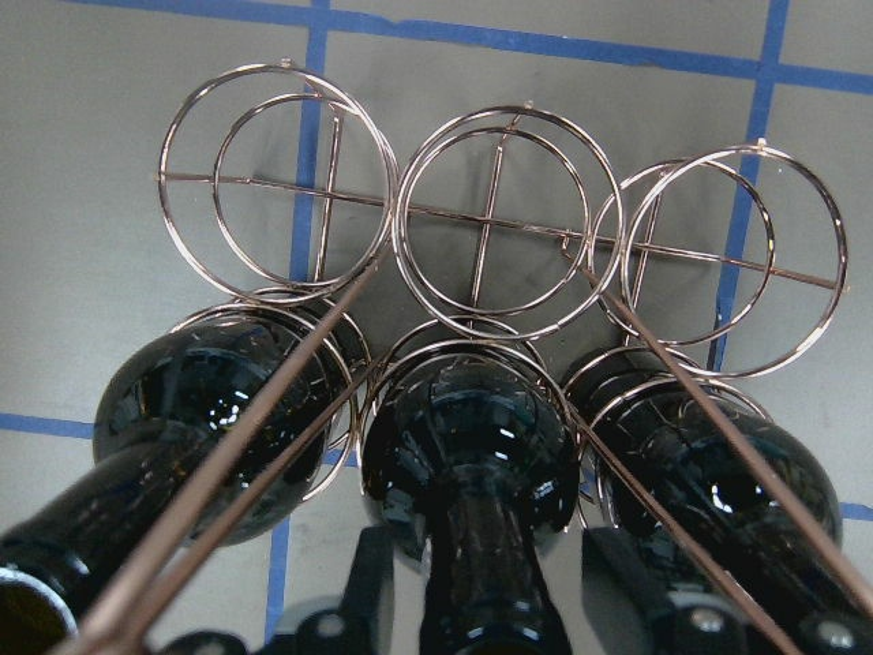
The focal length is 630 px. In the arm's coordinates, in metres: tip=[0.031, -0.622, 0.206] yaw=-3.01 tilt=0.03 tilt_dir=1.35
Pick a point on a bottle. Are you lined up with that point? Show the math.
Bottle: pixel (471, 463)
Spot straight below the gripper: (465, 386)
Error right in the picture: about -0.003 m
Error up in the picture: about 0.016 m (measured parallel to the ground, though from here the point appears below the landing spot)
Picture right, in the arm's axes = (cos(yaw), sin(yaw)) = (cos(-3.01), sin(-3.01)) = (-0.991, -0.131)
Picture up, in the arm's axes = (-sin(yaw), cos(yaw)) = (0.131, -0.991)
Move = error right * picture right + error up * picture up = -0.003 * (-0.991, -0.131) + 0.016 * (0.131, -0.991) = (0.005, -0.015) m
Target = tip + move = (0.031, -0.622) + (0.005, -0.015) = (0.036, -0.637) m
Length of the move = sqrt(0.005^2 + (-0.015)^2) = 0.016 m
Lined up (within 0.02 m)? 0.016 < 0.02, so yes
